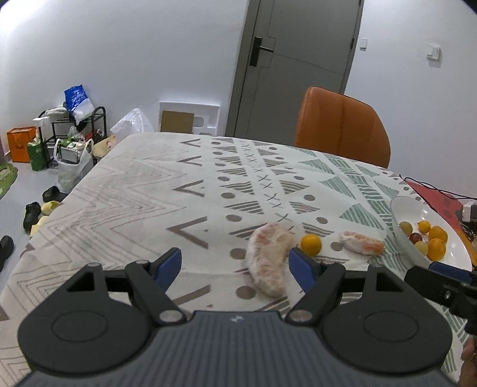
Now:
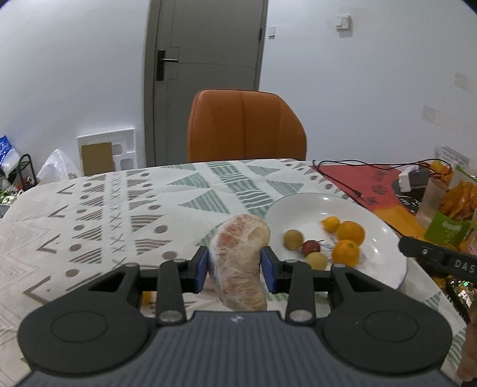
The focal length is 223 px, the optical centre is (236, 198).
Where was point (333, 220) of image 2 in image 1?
[426, 224]
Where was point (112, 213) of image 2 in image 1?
[258, 173]
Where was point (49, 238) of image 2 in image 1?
[188, 181]
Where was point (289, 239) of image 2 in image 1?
[403, 228]
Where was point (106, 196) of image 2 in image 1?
[242, 157]
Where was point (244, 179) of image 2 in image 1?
[357, 174]
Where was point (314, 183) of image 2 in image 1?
[407, 193]
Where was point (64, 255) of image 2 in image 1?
[217, 201]
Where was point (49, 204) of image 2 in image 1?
[174, 151]
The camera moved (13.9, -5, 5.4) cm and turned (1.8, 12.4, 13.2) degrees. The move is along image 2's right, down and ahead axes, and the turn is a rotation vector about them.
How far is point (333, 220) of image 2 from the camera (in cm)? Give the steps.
Match in image 1: (426, 224)
Lens distortion: too large to triangulate
Depth by eye ≈ 30.6 cm
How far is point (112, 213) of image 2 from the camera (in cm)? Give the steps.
Match in image 1: (258, 173)
Lens distortion: too large to triangulate
Depth by eye ≈ 30.0 cm
